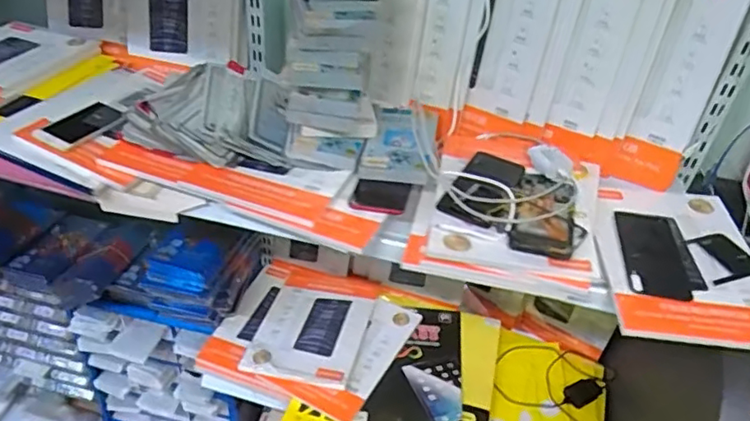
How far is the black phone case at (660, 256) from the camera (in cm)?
71.6
